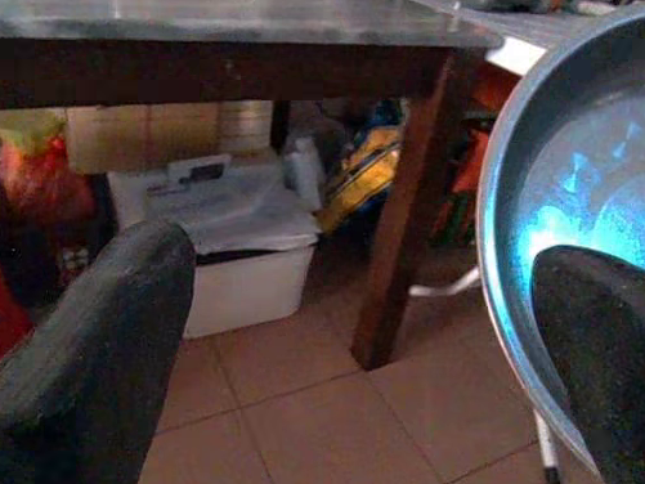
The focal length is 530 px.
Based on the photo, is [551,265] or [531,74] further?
[531,74]

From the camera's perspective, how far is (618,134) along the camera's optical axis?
6.23 inches

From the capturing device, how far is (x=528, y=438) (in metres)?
1.021

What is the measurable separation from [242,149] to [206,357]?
18.15 inches

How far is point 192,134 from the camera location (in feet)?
3.538

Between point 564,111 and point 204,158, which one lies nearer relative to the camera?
point 564,111

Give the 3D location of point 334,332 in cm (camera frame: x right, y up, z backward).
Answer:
(2.5, -20.4, -118.5)

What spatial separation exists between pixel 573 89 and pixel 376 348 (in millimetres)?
940

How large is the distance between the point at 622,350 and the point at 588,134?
104 millimetres

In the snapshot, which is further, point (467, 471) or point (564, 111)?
point (467, 471)

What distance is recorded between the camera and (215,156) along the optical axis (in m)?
1.064

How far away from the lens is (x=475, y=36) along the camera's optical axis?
0.672 m

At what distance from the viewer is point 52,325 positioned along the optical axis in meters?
0.067

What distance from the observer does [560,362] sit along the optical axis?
0.092 m

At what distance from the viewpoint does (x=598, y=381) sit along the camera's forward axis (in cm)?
8.0

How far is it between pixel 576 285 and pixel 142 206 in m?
1.026

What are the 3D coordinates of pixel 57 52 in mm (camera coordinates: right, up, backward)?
(-239, 171, -463)

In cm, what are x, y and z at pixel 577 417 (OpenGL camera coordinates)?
(4.3, -3.0, -8.8)

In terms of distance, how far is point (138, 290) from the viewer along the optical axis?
2.95 inches

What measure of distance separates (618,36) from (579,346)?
0.102 m

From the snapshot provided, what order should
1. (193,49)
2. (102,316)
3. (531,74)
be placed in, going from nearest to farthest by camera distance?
(102,316)
(531,74)
(193,49)

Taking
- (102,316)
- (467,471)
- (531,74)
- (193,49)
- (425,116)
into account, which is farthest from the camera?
(467,471)
